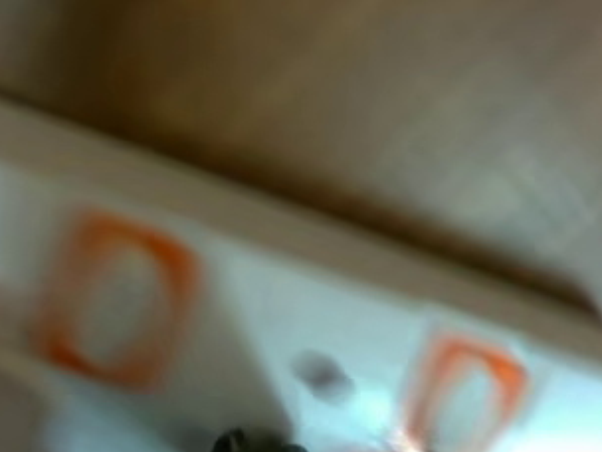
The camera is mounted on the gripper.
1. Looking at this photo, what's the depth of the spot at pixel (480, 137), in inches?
4.1 inches
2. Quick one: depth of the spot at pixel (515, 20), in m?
0.096 metres
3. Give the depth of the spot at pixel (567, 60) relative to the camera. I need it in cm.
10.0 centimetres
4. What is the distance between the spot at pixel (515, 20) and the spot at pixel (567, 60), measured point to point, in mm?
11 millimetres
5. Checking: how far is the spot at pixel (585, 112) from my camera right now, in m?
0.104 metres
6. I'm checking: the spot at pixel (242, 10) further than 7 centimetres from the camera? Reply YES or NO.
YES
